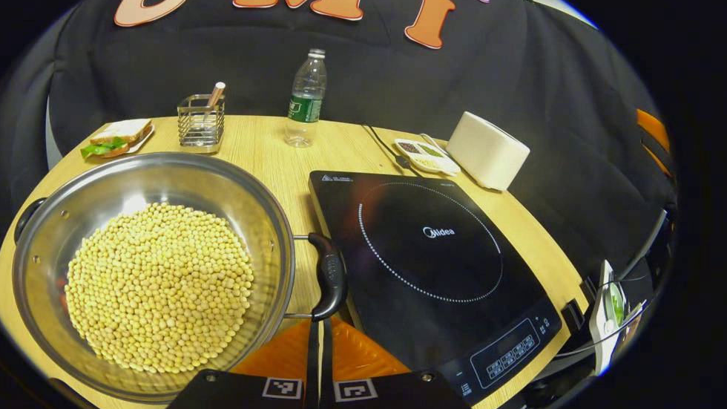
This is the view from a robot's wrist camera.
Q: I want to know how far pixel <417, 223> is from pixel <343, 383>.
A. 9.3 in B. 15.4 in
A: A. 9.3 in
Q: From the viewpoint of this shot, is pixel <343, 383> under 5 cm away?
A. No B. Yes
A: A. No
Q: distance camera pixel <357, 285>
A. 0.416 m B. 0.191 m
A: B. 0.191 m
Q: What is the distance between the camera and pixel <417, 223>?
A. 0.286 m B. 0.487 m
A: A. 0.286 m
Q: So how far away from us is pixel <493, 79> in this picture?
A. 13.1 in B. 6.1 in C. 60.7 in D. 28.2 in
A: D. 28.2 in
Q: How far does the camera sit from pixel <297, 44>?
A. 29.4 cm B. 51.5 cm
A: B. 51.5 cm
